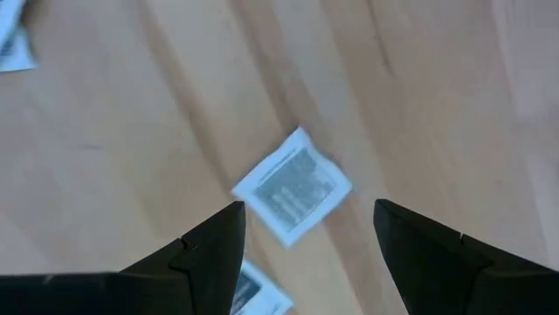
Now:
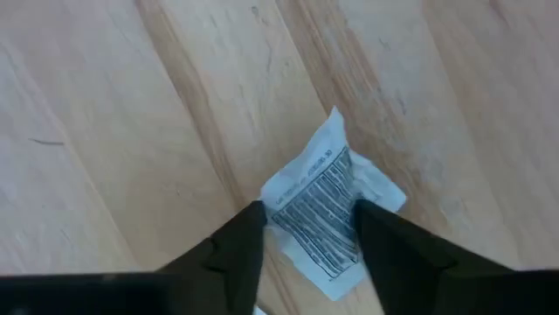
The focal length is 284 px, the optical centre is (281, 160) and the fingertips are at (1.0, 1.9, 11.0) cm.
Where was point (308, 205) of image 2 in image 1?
[274, 185]
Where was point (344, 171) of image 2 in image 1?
[304, 159]
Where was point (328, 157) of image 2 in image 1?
[293, 152]
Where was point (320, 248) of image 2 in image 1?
[281, 210]
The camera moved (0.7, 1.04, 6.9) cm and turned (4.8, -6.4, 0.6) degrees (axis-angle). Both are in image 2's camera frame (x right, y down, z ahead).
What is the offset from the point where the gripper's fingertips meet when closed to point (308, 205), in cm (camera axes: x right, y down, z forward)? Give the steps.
In image 1: (274, 185)
Lens distortion: small
Corrected for the turn = (274, 185) rotated by (-4.8, 6.4, -0.6) degrees = (306, 209)
Shift in y = 209 - 205 = 4 px, too small to triangulate
Depth by eye ≈ 9.4 cm
Right of the camera = (x - centre x) * depth / focal length = (308 - 281) * 9.4 / 284 = 0.9 cm
Down from the camera = (y - centre y) * depth / focal length = (205 - 160) * 9.4 / 284 = 1.5 cm
Offset = (right, down, depth) - fingertips = (0.9, 1.5, 9.4) - (1.0, 1.9, 11.0) = (-0.1, -0.4, -1.6) cm
Between the fingers? yes
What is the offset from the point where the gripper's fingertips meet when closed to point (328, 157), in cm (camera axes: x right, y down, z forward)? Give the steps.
In image 1: (293, 152)
Lens distortion: small
Corrected for the turn = (293, 152) rotated by (-4.8, 6.4, -0.6) degrees = (325, 176)
Shift in y = 176 - 157 = 19 px
Pixels from centre = 176 - 160 = 16 px
Depth = (focal length * move down - pixels from centre * move ahead) / shift = (284 * 1.04 - 16 * 6.9) / 19 = (295.36 - 110.4) / 19 = 184.96 / 19 = 9.7 cm
Right of the camera = (x - centre x) * depth / focal length = (328 - 281) * 9.7 / 284 = 1.6 cm
Down from the camera = (y - centre y) * depth / focal length = (157 - 160) * 9.7 / 284 = -0.1 cm
Offset = (right, down, depth) - fingertips = (1.6, -0.1, 9.7) - (1.0, 1.9, 11.0) = (0.6, -2.0, -1.3) cm
Between the fingers? no
